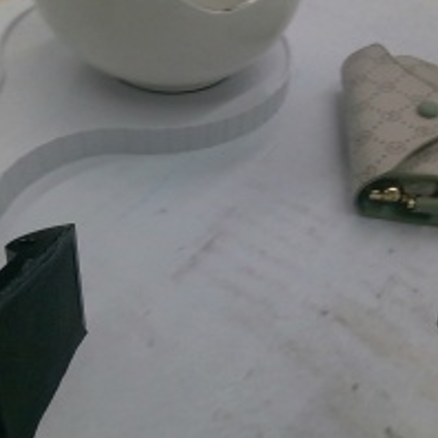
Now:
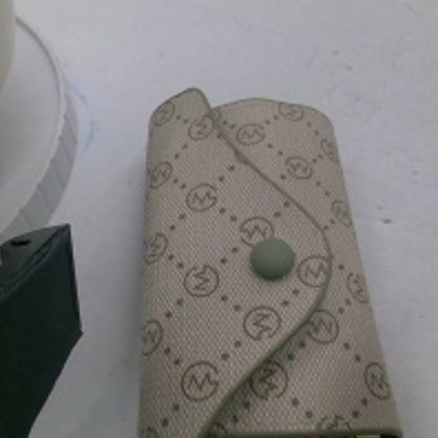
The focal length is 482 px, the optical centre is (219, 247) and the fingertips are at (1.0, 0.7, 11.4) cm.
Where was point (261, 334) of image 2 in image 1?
[425, 135]
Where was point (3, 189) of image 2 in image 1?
[250, 90]
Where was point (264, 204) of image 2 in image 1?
[422, 90]
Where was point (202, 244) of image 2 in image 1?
[389, 103]
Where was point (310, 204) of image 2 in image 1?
out of view
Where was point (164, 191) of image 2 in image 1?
[363, 85]
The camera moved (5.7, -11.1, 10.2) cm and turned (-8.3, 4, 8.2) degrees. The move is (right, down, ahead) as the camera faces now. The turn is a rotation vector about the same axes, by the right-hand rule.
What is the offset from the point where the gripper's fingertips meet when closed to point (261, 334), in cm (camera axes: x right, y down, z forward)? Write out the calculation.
Match in image 1: (425, 135)
Lens distortion: small
Without the rotation = (425, 135) rotated by (8.3, -4, -8.2) degrees = (372, 35)
Shift in y = 35 - 334 = -299 px
Pixels from centre = 35 - 247 = -212 px
Depth = (focal length · move down - pixels from centre · move ahead) / shift = (482 · (-11.1) - (-212) · 10.2) / (-299) = (-5350.2 - (-2162.4)) / (-299) = -3187.8 / (-299) = 10.7 cm
Right of the camera = (x - centre x) · depth / focal length = (261 - 219) · 10.7 / 482 = 0.9 cm
Down from the camera = (y - centre y) · depth / focal length = (334 - 247) · 10.7 / 482 = 1.9 cm
From the fingertips = (right, down, depth) - fingertips = (0.9, 1.9, 10.7) - (1.0, 0.7, 11.4) = (-0.1, 1.2, -0.7) cm
Between the fingers? yes
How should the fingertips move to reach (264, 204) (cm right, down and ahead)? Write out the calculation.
Match in image 1: (422, 90)
Lens distortion: small
Without the rotation = (422, 90) rotated by (8.3, -4, -8.2) degrees = (365, -13)
Shift in y = -13 - 204 = -217 px
Pixels from centre = -13 - 247 = -260 px
Depth = (focal length · move down - pixels from centre · move ahead) / shift = (482 · (-11.1) - (-260) · 10.2) / (-217) = (-5350.2 - (-2652)) / (-217) = -2698.2 / (-217) = 12.4 cm
Right of the camera = (x - centre x) · depth / focal length = (264 - 219) · 12.4 / 482 = 1.2 cm
Down from the camera = (y - centre y) · depth / focal length = (204 - 247) · 12.4 / 482 = -1.1 cm
From the fingertips = (right, down, depth) - fingertips = (1.2, -1.1, 12.4) - (1.0, 0.7, 11.4) = (0.2, -1.8, 1.0) cm
Between the fingers? no
